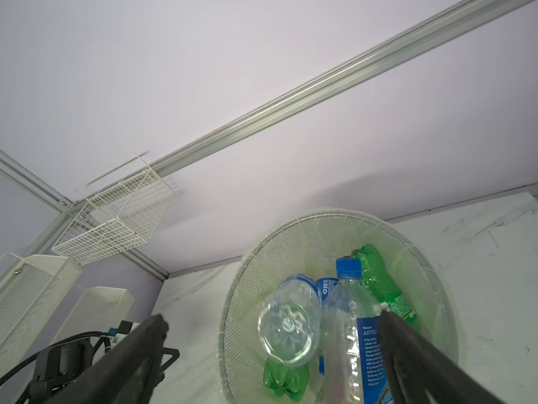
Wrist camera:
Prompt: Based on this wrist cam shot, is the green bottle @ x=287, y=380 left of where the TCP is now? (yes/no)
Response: No

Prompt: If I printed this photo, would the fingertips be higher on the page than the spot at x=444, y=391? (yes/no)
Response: Yes

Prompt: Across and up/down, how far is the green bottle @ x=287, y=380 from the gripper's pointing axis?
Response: 2.4 centimetres right and 25.1 centimetres down

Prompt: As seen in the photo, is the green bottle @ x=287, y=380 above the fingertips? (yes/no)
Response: No

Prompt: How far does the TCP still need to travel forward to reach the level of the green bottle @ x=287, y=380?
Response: 10.5 centimetres

